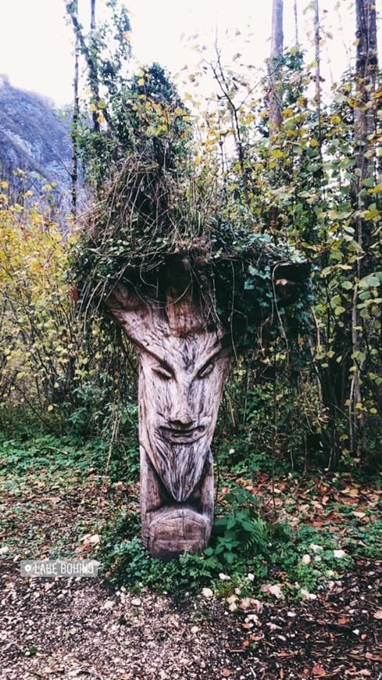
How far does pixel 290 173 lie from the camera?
4648mm

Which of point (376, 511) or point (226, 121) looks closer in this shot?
point (376, 511)

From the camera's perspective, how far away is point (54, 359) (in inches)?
267

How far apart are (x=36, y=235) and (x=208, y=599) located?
5.79 m

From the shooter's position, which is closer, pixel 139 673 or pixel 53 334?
pixel 139 673

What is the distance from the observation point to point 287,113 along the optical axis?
3.66m

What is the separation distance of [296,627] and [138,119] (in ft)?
20.4

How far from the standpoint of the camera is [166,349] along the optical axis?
9.89 ft

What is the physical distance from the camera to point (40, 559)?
127 inches

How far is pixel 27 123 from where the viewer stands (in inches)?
1185

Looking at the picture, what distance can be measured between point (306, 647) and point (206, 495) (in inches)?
43.1

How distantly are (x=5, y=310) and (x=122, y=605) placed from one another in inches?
216

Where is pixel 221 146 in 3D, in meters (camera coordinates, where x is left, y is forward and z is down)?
(-0.37, 4.77, -2.34)

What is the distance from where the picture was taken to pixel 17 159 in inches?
976

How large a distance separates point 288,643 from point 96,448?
13.5ft

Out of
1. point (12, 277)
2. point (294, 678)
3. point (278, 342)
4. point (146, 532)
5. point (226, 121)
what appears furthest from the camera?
point (12, 277)

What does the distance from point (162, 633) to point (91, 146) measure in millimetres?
6845

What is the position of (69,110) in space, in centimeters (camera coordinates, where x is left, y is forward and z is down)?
(226, 734, -428)

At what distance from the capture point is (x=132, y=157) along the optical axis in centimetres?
320

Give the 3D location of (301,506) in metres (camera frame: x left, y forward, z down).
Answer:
(-1.12, 3.99, 1.69)

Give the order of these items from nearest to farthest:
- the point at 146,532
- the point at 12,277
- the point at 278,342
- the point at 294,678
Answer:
the point at 294,678, the point at 146,532, the point at 278,342, the point at 12,277

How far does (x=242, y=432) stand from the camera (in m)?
5.72

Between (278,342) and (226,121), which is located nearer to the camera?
(278,342)
